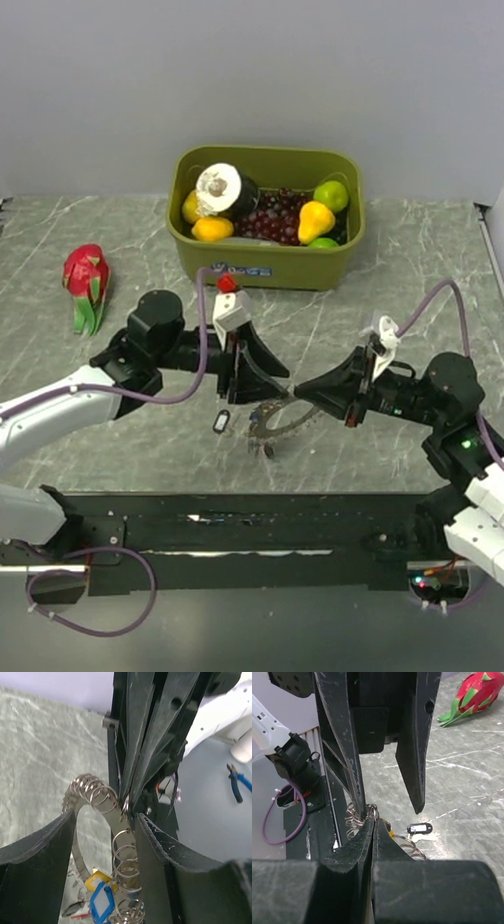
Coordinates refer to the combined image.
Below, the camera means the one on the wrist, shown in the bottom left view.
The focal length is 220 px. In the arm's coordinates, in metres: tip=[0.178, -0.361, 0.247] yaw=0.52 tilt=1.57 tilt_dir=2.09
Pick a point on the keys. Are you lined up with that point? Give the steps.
Keys: at (100, 901)
Spot straight below the gripper: (57, 897)
Gap right in the picture: about 0.013 m
Gap up in the picture: about -0.041 m
Picture right, in the arm's axes = (cos(yaw), sin(yaw)) = (cos(0.52), sin(0.52)) = (0.868, 0.497)
Picture up, in the arm's axes = (-sin(yaw), cos(yaw)) = (-0.497, 0.868)
Move = gap right * picture right + gap up * picture up = 0.013 * (0.868, 0.497) + (-0.041) * (-0.497, 0.868) = (0.032, -0.029) m
Target = tip + move = (0.178, -0.361) + (0.032, -0.029) = (0.210, -0.390) m
Distance to move = sqrt(0.032^2 + (-0.029)^2) = 0.043 m
Lined up (within 0.02 m)? 0.043 >= 0.02, so no
